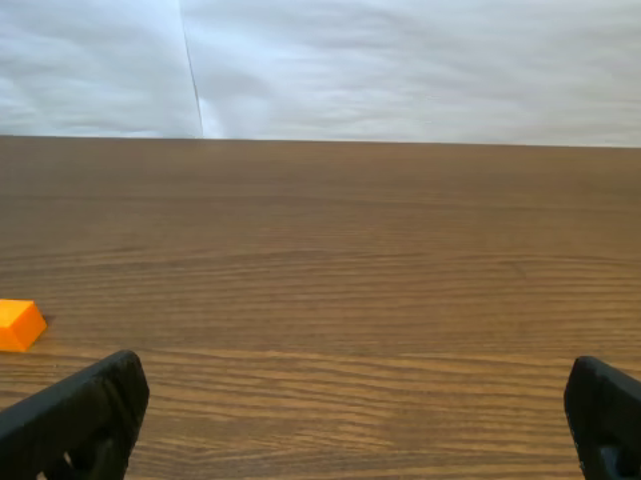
- If we only count the gripper's forward direction, how far is the orange cube from the fingertips, in centimeters?
- 13.4 centimetres
- Tell me which way, left or right, the TCP should go for the orange cube.
- left
